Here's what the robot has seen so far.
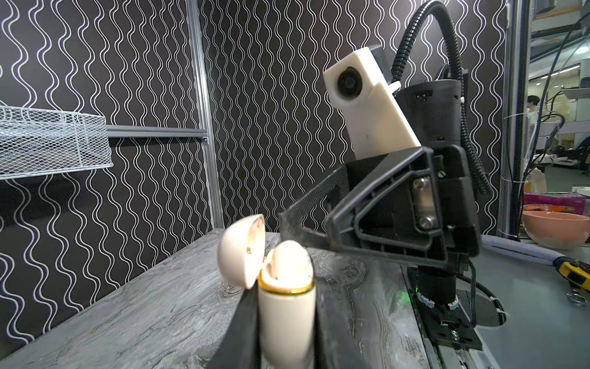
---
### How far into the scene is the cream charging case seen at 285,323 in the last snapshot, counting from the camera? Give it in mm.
~67 mm

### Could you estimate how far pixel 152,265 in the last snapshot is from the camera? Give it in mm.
~679 mm

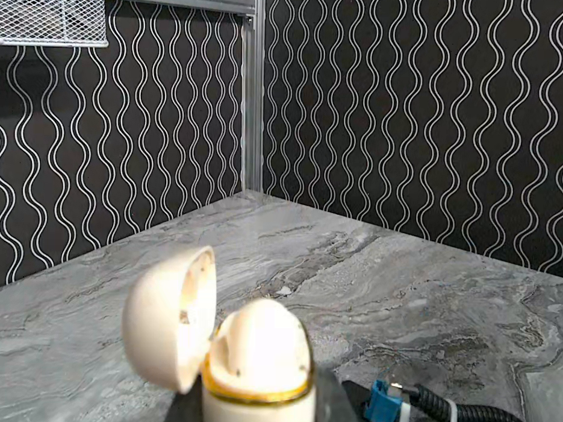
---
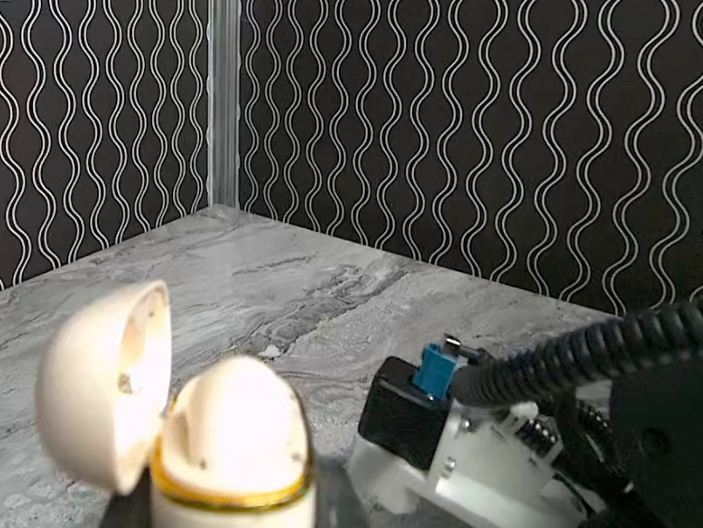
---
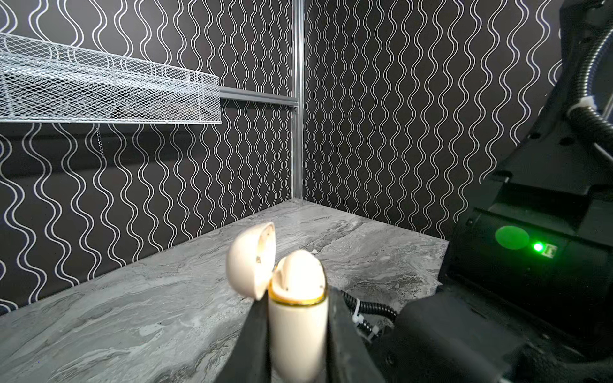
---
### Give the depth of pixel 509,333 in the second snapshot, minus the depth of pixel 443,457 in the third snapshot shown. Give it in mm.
269 mm

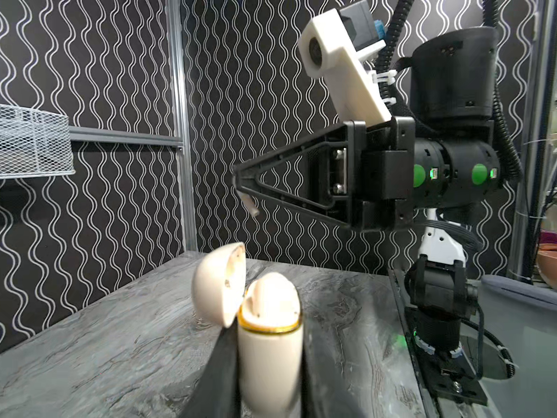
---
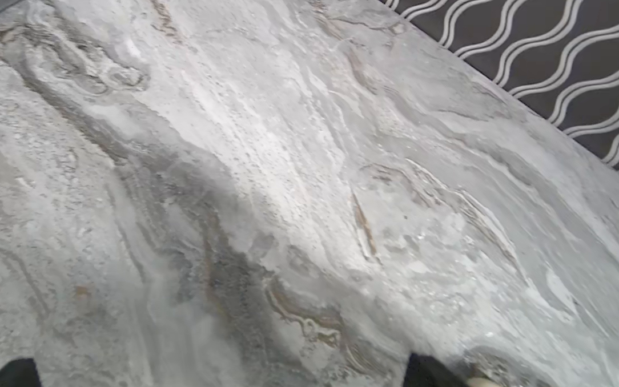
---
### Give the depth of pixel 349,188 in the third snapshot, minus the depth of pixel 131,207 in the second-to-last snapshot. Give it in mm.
169 mm

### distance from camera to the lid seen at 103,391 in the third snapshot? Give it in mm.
~71 mm

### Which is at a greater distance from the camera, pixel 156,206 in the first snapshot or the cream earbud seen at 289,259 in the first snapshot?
pixel 156,206 in the first snapshot

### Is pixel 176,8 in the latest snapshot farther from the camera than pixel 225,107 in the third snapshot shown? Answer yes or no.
no

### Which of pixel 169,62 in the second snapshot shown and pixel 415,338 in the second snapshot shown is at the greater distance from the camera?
pixel 169,62 in the second snapshot shown

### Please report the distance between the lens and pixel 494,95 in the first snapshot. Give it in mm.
~561 mm

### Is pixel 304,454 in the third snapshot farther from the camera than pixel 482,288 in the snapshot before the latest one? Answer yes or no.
no

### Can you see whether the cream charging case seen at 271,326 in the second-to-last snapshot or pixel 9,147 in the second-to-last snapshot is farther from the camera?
pixel 9,147 in the second-to-last snapshot

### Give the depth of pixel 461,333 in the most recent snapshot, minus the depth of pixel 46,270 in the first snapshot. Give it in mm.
-162 mm

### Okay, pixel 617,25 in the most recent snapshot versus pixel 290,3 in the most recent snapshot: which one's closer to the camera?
pixel 290,3 in the most recent snapshot

